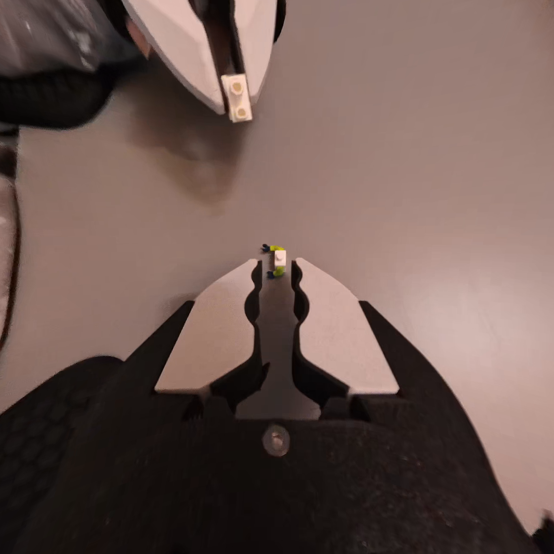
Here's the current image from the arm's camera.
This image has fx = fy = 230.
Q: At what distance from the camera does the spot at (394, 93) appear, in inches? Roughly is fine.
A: 7
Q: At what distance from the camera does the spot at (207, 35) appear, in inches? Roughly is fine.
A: 3
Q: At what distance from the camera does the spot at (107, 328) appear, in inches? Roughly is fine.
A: 8
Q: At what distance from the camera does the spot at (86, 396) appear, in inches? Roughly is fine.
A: 7
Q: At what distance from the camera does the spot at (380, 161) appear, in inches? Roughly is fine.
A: 7
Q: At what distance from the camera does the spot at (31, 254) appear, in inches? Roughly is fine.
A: 9
